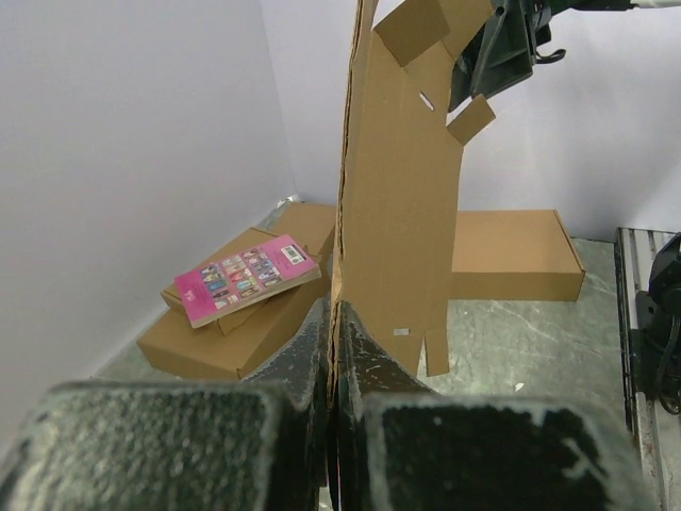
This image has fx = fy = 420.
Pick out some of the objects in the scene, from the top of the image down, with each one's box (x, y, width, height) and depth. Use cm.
1. brown cardboard box: [161, 202, 174, 133], 86.2 cm
2. brown cardboard box: [138, 203, 197, 176], 59.2 cm
3. brown cardboard box: [449, 210, 136, 91], 66.5 cm
4. metal rail: [615, 229, 66, 282], 46.8 cm
5. pink book: [175, 235, 146, 93], 61.1 cm

